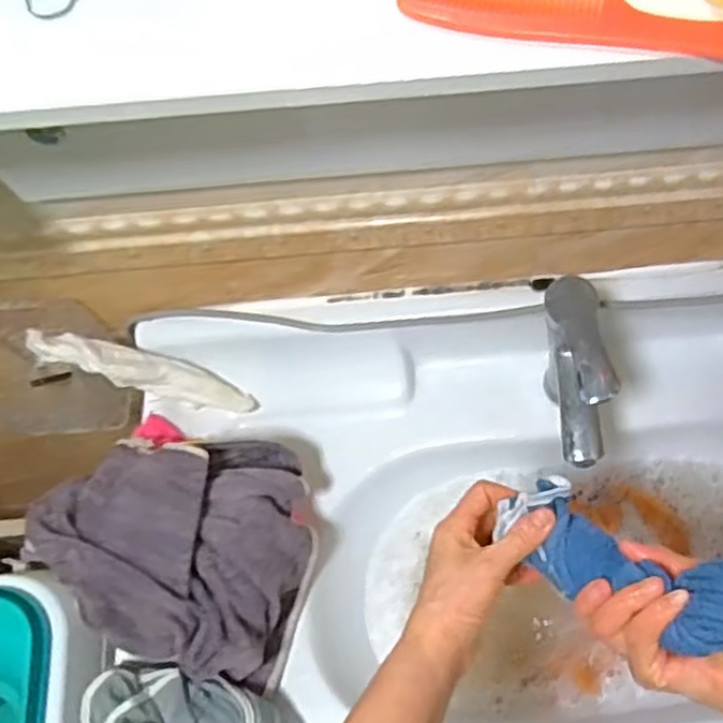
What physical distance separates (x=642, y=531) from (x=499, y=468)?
0.524 ft

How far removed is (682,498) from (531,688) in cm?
24.0

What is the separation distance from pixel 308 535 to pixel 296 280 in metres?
0.231

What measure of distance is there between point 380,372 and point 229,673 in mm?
301

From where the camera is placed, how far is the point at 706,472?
2.435 feet

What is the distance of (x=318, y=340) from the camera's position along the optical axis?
0.791 metres

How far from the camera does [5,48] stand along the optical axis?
48.6 cm

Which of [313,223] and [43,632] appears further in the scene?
[43,632]

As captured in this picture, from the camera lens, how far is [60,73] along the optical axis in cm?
49.2

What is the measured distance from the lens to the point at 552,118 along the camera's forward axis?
21.74 inches

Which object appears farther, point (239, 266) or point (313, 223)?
point (239, 266)

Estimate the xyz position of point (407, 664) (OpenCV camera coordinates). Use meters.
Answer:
(0.029, 0.172, 0.436)

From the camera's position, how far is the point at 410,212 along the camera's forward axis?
64.1 centimetres

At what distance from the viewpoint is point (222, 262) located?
72.2cm

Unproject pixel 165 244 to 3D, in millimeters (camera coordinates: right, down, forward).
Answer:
(-146, -92, 698)

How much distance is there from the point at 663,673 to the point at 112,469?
1.560 ft

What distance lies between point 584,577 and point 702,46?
300mm

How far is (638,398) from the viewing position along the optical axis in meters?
0.772

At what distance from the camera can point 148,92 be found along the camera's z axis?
0.503 meters

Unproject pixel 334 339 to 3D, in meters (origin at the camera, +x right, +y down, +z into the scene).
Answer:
(-0.017, -0.019, 0.786)
